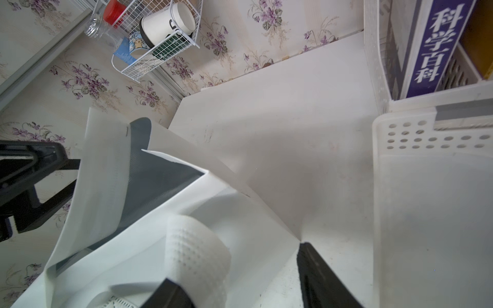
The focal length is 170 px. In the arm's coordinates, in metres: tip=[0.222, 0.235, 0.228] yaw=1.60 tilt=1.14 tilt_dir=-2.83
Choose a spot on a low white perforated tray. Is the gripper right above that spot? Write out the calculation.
Low white perforated tray: pixel (426, 138)
Spot straight below the gripper: (249, 251)
Gap right in the picture: about 0.172 m
Gap up in the picture: about 0.144 m
Picture right, in the arm's axes = (cos(yaw), sin(yaw)) = (cos(1.60), sin(1.60)) = (-0.029, 1.000)
Picture up, in the arm's axes = (-sin(yaw), cos(yaw)) = (-1.000, -0.029)
Move = gap right * picture right + gap up * picture up = 0.172 * (-0.029, 1.000) + 0.144 * (-1.000, -0.029) = (-0.149, 0.168) m
Goal = tip + move = (0.222, 0.235) + (-0.149, 0.168) = (0.073, 0.403) m
Distance to move = sqrt((-0.149)^2 + 0.168^2) = 0.225 m
Lined up (within 0.02 m)? 0.225 >= 0.02, so no
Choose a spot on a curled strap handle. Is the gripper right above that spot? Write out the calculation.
Curled strap handle: pixel (197, 248)
Spot straight below the gripper: (249, 251)
Gap right in the picture: about -0.008 m
Gap up in the picture: about -0.001 m
Picture right, in the arm's axes = (cos(yaw), sin(yaw)) = (cos(1.60), sin(1.60)) = (-0.029, 1.000)
Picture up, in the arm's axes = (-sin(yaw), cos(yaw)) = (-1.000, -0.029)
Move = gap right * picture right + gap up * picture up = -0.008 * (-0.029, 1.000) + (-0.001) * (-1.000, -0.029) = (0.001, -0.008) m
Goal = tip + move = (0.222, 0.235) + (0.001, -0.008) = (0.223, 0.227) m
Distance to move = sqrt(0.001^2 + (-0.008)^2) = 0.008 m
Lined up (within 0.02 m)? 0.008 < 0.02, so yes
